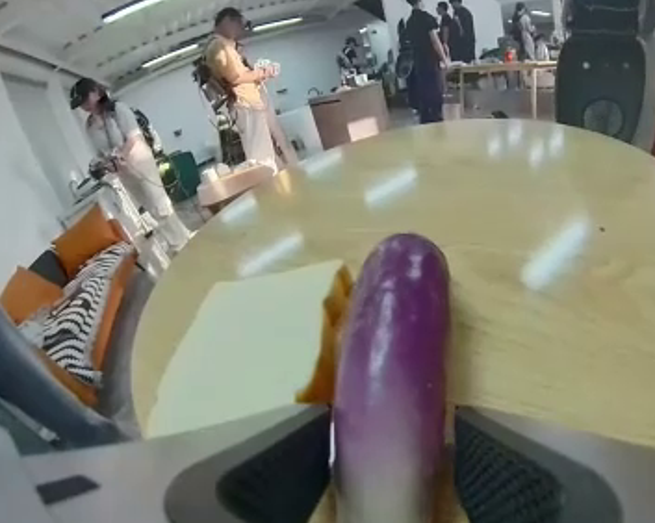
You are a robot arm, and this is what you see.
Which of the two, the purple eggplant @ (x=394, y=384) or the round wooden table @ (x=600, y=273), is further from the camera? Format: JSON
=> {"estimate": "round wooden table"}
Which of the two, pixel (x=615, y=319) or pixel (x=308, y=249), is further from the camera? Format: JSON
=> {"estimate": "pixel (x=308, y=249)"}
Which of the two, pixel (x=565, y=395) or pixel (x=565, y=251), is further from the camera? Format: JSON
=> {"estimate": "pixel (x=565, y=251)"}
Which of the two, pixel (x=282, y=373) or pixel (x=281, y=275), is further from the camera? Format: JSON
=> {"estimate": "pixel (x=281, y=275)"}
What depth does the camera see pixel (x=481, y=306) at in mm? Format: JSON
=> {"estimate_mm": 137}
